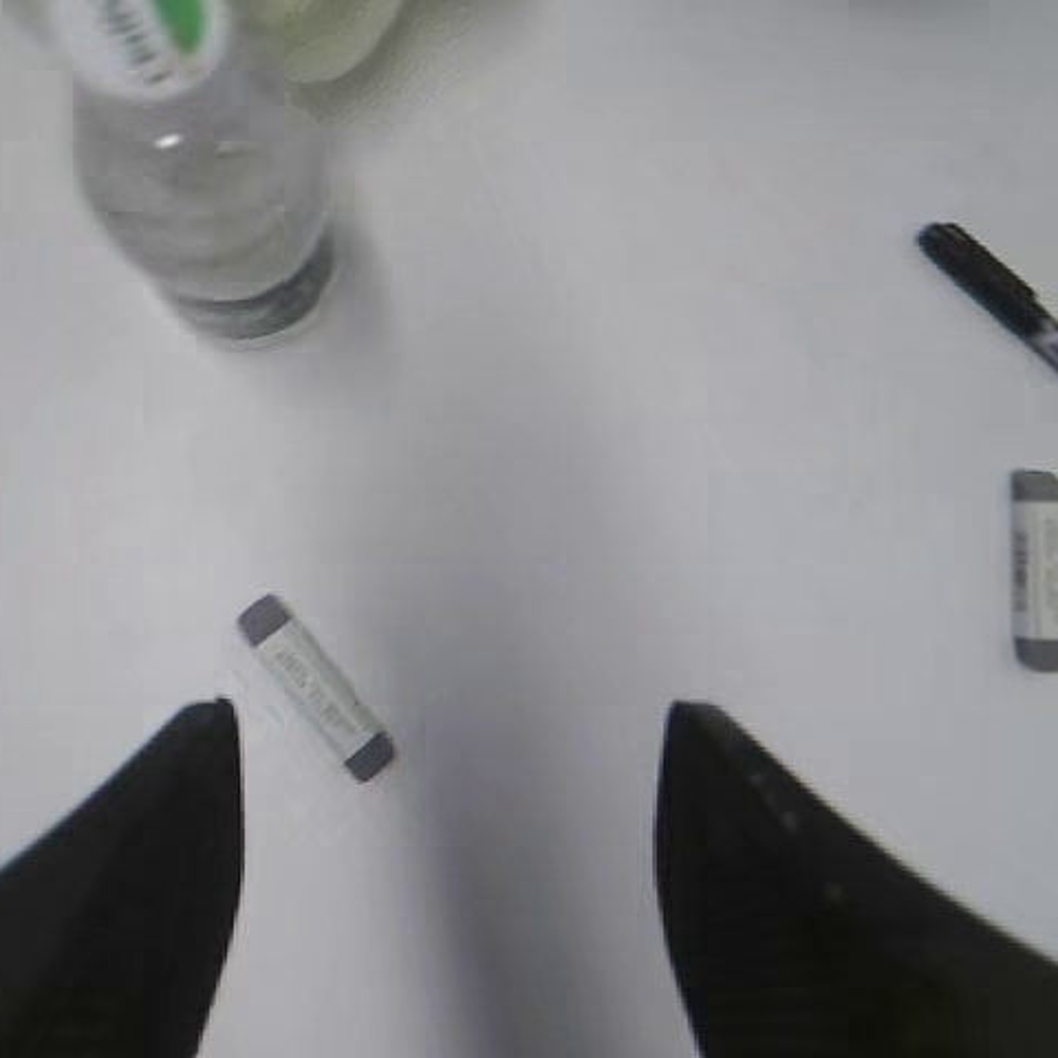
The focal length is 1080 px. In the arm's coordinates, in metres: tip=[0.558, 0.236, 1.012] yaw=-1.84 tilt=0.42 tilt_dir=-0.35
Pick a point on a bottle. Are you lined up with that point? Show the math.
Bottle: pixel (203, 177)
Spot straight below the gripper: (410, 625)
Gap right in the picture ~ -0.046 m
Gap up in the picture ~ 0.102 m
Picture right, in the arm's axes = (cos(yaw), sin(yaw)) = (cos(-1.84), sin(-1.84)) = (-0.266, -0.964)
Picture up, in the arm's axes = (-sin(yaw), cos(yaw)) = (0.964, -0.266)
Move = gap right * picture right + gap up * picture up = -0.046 * (-0.266, -0.964) + 0.102 * (0.964, -0.266) = (0.111, 0.017) m
Target = tip + move = (0.558, 0.236) + (0.111, 0.017) = (0.669, 0.253) m
Length of the move = sqrt(0.111**2 + 0.017**2) = 0.112 m
Lined up (within 0.02 m)? 0.112 >= 0.02, so no
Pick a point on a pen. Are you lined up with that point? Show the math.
Pen: pixel (1030, 327)
Spot straight below the gripper: (410, 625)
Gap right in the picture ~ 0.204 m
Gap up in the picture ~ 0.101 m
Picture right, in the arm's axes = (cos(yaw), sin(yaw)) = (cos(-1.84), sin(-1.84)) = (-0.266, -0.964)
Picture up, in the arm's axes = (-sin(yaw), cos(yaw)) = (0.964, -0.266)
Move = gap right * picture right + gap up * picture up = 0.204 * (-0.266, -0.964) + 0.101 * (0.964, -0.266) = (0.043, -0.224) m
Target = tip + move = (0.558, 0.236) + (0.043, -0.224) = (0.601, 0.012) m
Length of the move = sqrt(0.043**2 + (-0.224)**2) = 0.228 m
Lined up (within 0.02 m)? 0.228 >= 0.02, so no
